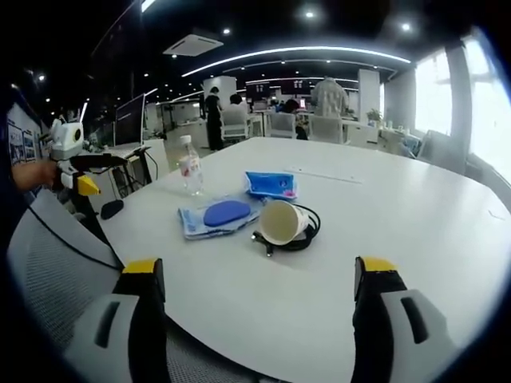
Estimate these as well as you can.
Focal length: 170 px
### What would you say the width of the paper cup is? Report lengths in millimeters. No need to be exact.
71 mm

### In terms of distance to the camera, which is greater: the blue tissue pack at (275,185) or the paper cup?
the blue tissue pack

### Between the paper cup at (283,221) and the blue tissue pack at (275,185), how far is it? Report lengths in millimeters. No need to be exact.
203 mm

